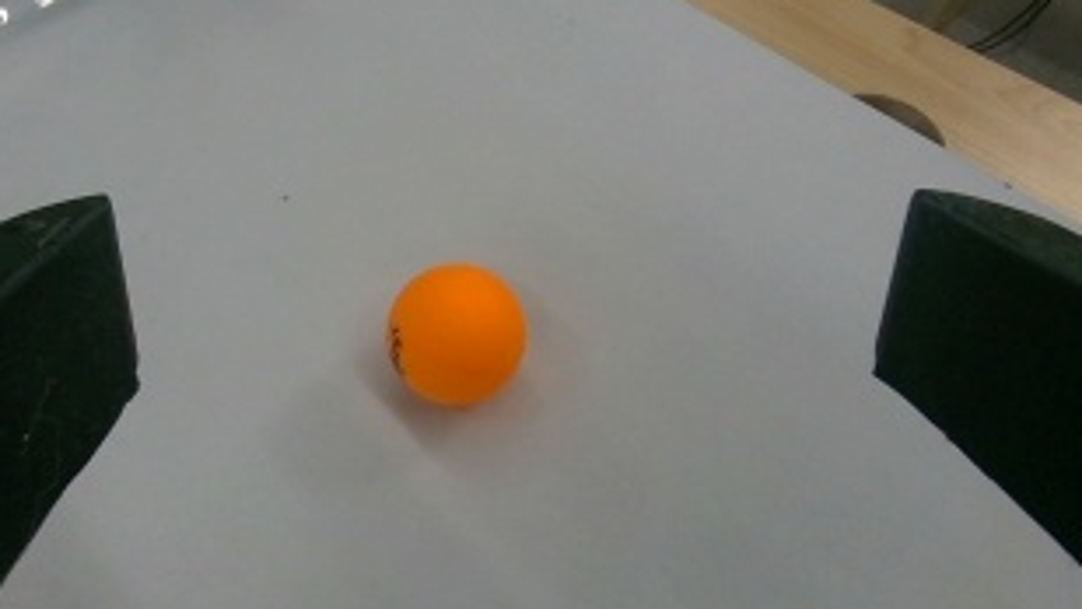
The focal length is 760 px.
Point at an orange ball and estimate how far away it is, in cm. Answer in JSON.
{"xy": [460, 330], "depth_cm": 20.4}
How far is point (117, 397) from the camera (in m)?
0.084
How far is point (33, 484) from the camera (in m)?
0.070
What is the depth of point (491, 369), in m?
0.207
